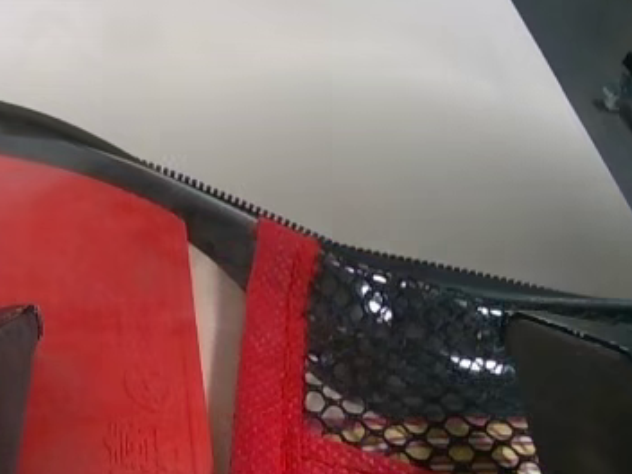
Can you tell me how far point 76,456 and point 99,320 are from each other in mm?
28

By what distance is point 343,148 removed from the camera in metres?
0.20

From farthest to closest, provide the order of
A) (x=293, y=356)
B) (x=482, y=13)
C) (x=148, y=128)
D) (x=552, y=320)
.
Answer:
(x=482, y=13) → (x=148, y=128) → (x=293, y=356) → (x=552, y=320)

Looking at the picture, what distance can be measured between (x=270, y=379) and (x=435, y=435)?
1.10 inches

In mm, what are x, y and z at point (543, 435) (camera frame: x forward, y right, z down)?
(94, 28, 25)

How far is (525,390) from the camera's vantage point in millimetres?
97

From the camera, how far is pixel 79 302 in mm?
122

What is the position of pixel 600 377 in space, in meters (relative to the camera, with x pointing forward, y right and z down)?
(0.083, 0.031, 0.016)

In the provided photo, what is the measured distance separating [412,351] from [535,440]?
3.5 centimetres

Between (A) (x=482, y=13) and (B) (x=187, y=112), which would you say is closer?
(B) (x=187, y=112)

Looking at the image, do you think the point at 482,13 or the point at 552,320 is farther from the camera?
the point at 482,13

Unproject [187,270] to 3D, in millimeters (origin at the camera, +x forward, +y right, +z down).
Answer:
(136, -25, 7)

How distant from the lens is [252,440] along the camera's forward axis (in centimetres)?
10.6

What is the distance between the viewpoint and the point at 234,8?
0.24 m

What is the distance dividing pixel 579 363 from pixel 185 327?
0.07 m

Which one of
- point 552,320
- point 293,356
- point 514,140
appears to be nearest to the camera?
point 552,320

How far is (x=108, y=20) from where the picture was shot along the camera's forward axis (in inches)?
8.35

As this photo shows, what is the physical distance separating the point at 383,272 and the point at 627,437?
0.208 feet

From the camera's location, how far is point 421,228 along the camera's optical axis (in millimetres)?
179

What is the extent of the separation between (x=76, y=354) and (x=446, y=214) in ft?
0.35

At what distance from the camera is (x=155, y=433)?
0.11 metres

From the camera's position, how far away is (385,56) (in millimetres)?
247

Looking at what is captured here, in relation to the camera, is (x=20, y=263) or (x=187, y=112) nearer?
(x=20, y=263)
